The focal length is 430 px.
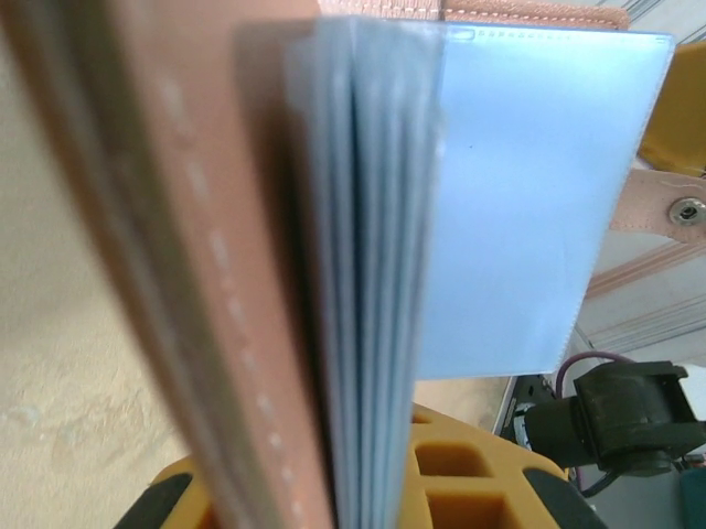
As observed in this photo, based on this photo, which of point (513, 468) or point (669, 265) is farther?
point (669, 265)

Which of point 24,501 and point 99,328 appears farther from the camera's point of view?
point 99,328

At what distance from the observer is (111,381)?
22.8cm

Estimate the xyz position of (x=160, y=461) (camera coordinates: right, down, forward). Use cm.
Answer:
(-10.0, 10.6, 22.6)

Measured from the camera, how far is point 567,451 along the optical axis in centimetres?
39.0

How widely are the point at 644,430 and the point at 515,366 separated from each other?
301 mm

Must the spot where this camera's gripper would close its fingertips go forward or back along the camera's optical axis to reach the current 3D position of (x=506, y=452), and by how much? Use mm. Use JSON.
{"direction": "back", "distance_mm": 27}

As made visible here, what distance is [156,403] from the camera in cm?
23.8

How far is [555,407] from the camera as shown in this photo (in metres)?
0.411

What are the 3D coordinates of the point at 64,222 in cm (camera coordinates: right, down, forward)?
(-16.7, -2.3, 25.0)

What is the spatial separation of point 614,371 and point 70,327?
15.97 inches

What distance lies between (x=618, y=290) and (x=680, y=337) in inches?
4.18

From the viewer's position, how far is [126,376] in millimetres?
234

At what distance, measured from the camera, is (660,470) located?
338mm

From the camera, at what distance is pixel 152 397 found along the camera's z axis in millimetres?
239

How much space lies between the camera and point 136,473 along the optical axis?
0.711 ft

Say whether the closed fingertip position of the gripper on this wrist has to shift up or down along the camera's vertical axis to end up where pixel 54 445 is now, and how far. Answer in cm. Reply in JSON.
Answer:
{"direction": "down", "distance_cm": 5.3}

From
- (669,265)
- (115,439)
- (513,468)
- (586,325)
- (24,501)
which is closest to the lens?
(513,468)

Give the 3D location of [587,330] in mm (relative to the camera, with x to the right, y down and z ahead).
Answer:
(385, 110, 688)

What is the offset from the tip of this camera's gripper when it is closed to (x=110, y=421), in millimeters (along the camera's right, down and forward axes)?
(-123, 48, 126)

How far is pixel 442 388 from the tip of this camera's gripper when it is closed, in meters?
0.335

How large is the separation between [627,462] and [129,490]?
0.362m

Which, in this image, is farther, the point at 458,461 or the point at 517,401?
the point at 517,401

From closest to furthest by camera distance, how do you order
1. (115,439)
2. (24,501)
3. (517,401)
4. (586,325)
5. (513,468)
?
(513,468), (24,501), (115,439), (517,401), (586,325)

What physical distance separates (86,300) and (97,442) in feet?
0.251

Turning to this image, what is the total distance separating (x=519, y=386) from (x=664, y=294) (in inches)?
12.16

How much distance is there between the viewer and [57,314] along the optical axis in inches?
8.90
